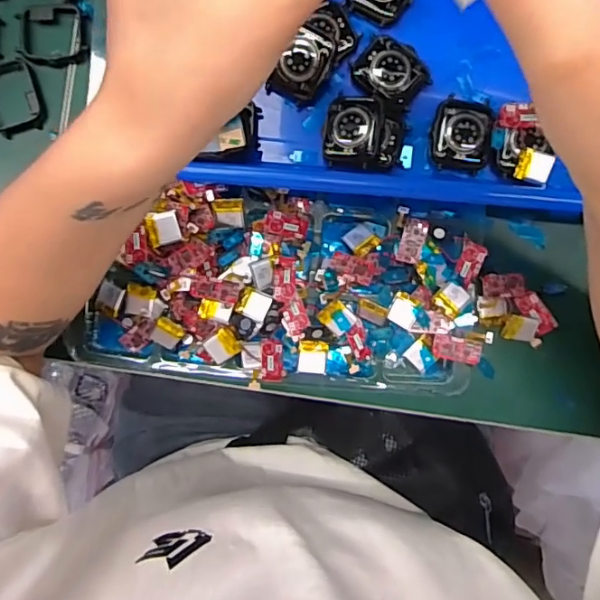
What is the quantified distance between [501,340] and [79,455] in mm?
749

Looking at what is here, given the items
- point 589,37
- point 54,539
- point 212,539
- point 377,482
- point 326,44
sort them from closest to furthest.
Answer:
point 589,37 → point 54,539 → point 212,539 → point 326,44 → point 377,482

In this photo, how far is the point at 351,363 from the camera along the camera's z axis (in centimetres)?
35.4

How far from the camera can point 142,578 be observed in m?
0.240

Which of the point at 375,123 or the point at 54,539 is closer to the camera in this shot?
the point at 54,539

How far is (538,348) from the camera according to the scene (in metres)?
0.358

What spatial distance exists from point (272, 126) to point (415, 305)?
149 mm

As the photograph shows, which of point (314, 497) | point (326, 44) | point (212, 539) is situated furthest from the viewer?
point (314, 497)

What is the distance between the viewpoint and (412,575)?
0.282 m

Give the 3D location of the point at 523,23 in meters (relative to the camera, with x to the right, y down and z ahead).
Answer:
(0.057, -0.071, 0.138)

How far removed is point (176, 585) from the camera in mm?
246

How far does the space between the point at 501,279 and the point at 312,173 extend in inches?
5.45

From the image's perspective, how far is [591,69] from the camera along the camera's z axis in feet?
0.461

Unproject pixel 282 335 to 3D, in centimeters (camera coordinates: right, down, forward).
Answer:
(-1.2, 2.4, 36.0)

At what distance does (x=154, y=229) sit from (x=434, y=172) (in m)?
0.179

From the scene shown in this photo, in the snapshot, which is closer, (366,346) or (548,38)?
(548,38)

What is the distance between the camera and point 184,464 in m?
0.416

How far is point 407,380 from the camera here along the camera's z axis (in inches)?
14.05

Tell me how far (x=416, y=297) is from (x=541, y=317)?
84 millimetres

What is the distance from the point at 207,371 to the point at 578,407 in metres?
0.238

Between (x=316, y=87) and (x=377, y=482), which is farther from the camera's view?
(x=377, y=482)

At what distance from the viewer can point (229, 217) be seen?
1.116ft

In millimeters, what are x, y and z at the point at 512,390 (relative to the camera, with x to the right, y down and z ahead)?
(141, 60, 360)
